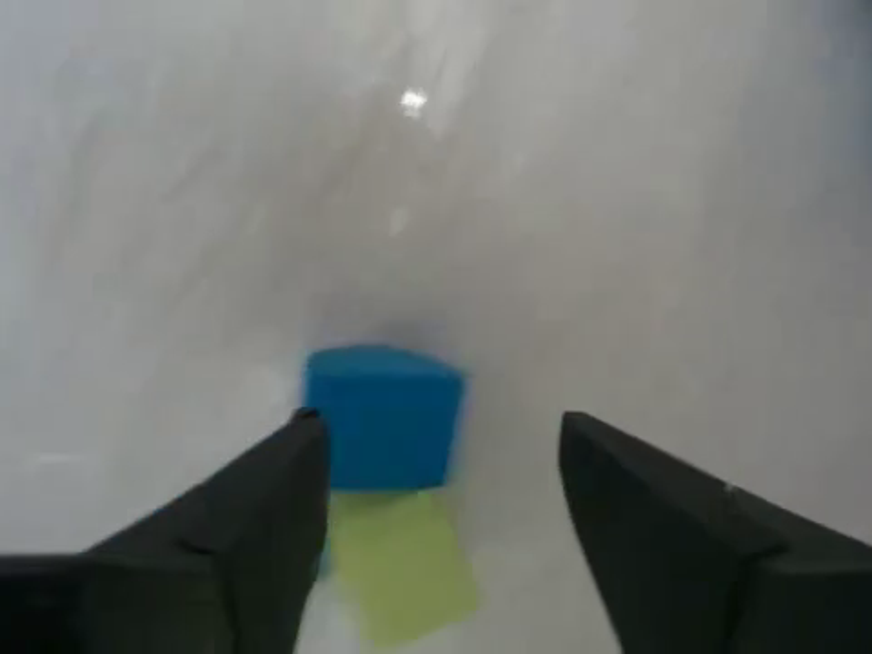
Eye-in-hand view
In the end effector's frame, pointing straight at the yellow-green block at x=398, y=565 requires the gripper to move down.
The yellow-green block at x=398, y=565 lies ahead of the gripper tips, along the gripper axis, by 1.5 centimeters.
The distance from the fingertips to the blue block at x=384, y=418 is 1.9 centimeters.
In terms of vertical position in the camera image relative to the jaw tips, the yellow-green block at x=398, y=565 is further down.
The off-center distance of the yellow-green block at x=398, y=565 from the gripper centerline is 0.9 centimeters left.
